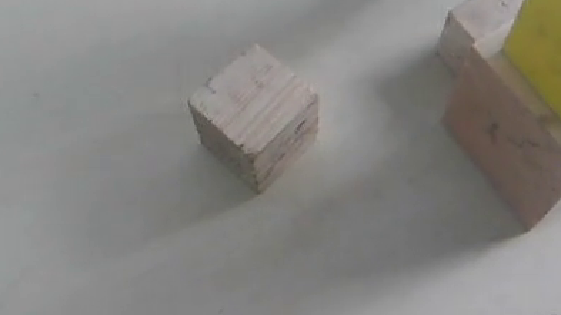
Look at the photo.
If a banner gradually covered the image from the bottom up, which of the small tan cube seen at (491,10) or the large pale wood cube seen at (536,164) would be hidden first?
the large pale wood cube
If the smallest tan cube seen at (253,111) were slid straight toward the large pale wood cube seen at (536,164), would it move right or left across the image?
right
Slicing the image top to bottom at a point between the small tan cube seen at (491,10) and the smallest tan cube seen at (253,111), would the smallest tan cube seen at (253,111) be in the left or right half?
left
With y pointing up, when moving the mouse from the small tan cube seen at (491,10) to the smallest tan cube seen at (253,111), is the vertical offset positive or negative?
negative
